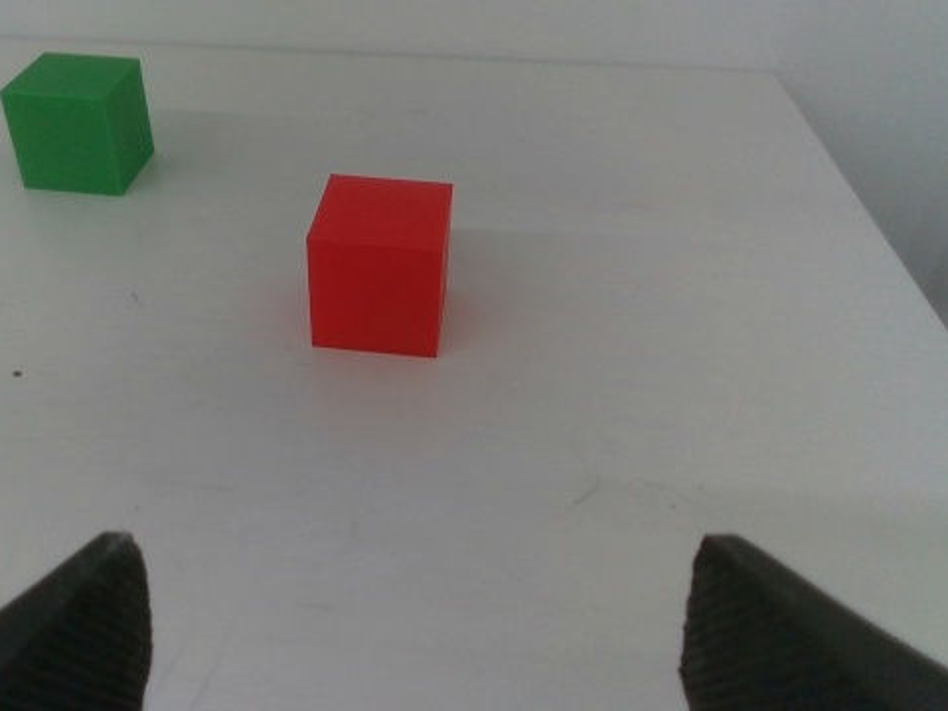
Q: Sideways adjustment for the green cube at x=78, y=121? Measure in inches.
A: The off-center distance of the green cube at x=78, y=121 from the gripper centerline is 5.9 in left.
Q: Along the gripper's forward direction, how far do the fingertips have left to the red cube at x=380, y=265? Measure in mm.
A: The gripper's remaining advance to be level with the red cube at x=380, y=265 is 219 mm.
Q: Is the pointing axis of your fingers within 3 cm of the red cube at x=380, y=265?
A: yes
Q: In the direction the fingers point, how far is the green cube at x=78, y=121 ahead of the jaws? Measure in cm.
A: Ignoring sideways offset, the green cube at x=78, y=121 is ahead of the fingertips along the tool axis by 33.6 cm.
